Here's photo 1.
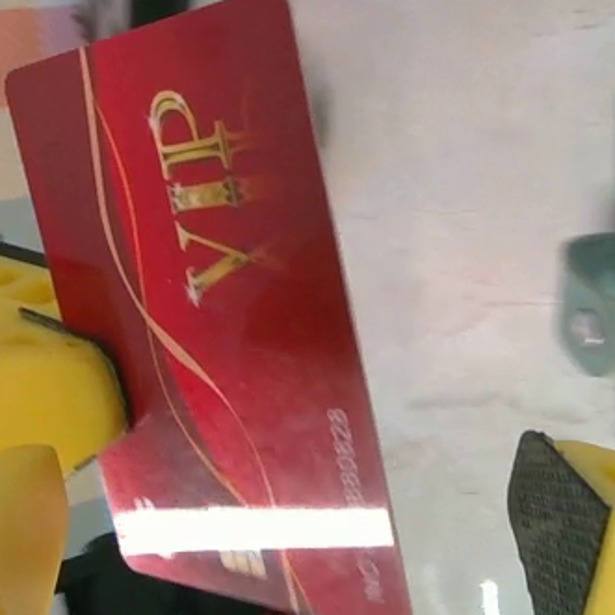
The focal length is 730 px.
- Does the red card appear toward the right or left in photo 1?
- left
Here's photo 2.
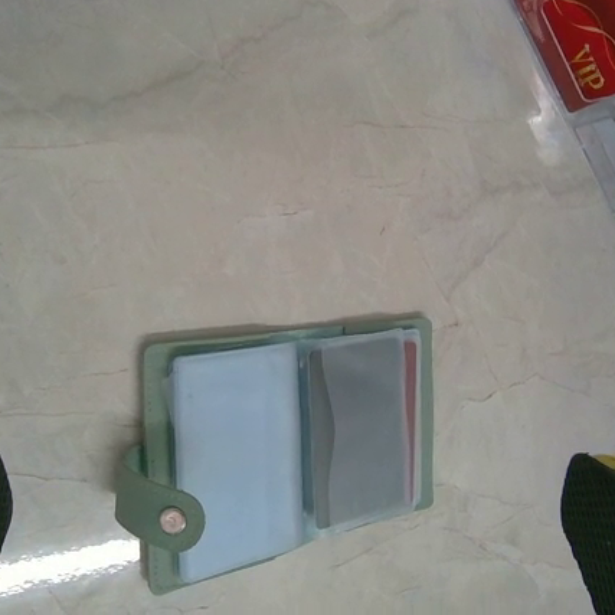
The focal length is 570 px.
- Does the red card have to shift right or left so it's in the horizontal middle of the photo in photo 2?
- left
